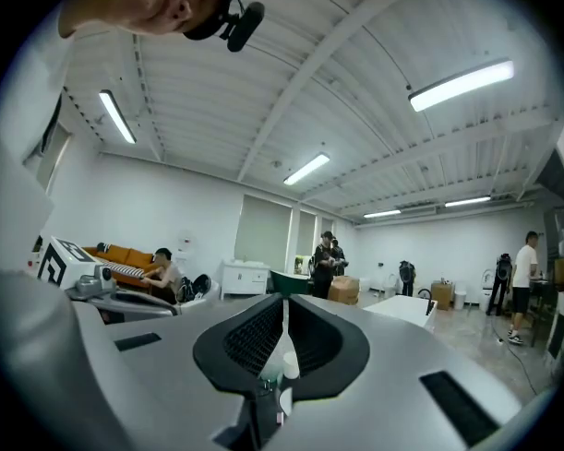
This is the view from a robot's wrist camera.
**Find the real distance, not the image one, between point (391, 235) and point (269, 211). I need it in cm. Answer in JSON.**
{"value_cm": 413.3}

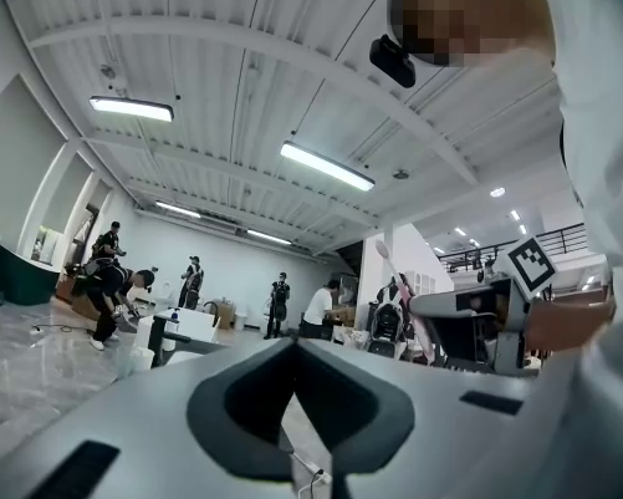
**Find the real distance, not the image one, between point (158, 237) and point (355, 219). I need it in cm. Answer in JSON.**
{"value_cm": 477.9}

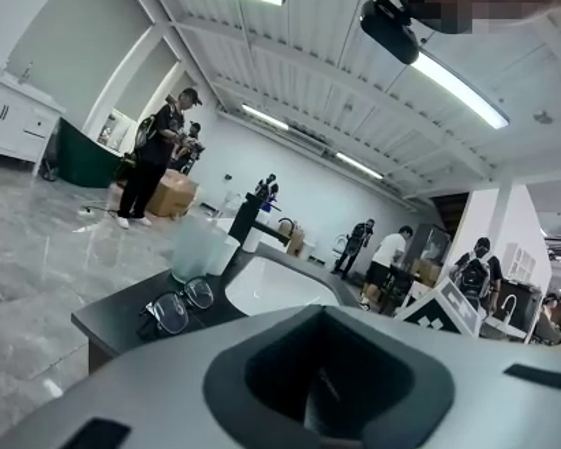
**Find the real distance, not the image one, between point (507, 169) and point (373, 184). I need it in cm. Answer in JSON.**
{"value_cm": 274.7}

